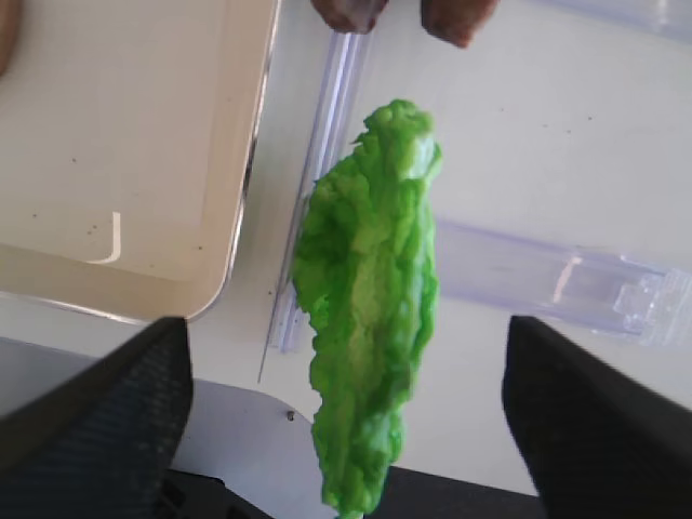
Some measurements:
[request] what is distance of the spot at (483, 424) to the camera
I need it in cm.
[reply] Around 25.9 centimetres.
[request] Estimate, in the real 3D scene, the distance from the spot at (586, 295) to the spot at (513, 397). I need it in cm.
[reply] Around 14.3 centimetres.
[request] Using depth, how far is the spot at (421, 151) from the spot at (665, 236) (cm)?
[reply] Around 14.8 centimetres.
